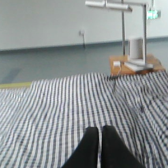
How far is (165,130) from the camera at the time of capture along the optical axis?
82.1cm

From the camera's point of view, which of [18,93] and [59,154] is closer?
[59,154]

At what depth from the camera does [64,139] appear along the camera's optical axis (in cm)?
81.9

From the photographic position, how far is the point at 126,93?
1.224 metres

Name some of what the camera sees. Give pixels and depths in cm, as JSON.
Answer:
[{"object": "bed", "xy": [43, 107], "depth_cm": 113.3}]

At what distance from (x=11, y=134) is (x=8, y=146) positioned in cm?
8.2

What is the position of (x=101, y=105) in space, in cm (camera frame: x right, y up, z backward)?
(8.0, -9.3, -102.6)

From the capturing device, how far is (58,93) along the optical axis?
1247 millimetres

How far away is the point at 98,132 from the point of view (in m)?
0.107

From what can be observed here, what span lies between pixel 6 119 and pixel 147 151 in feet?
2.351

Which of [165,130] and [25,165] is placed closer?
[25,165]

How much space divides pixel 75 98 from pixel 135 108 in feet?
0.952

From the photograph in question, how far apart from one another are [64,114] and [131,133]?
0.314 m

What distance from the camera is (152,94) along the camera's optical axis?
1.138 meters

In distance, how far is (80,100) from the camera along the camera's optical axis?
3.637 feet

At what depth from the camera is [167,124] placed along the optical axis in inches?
32.78

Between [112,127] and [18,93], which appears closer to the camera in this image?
[112,127]

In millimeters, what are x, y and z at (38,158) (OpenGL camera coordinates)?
(-143, -238, -751)
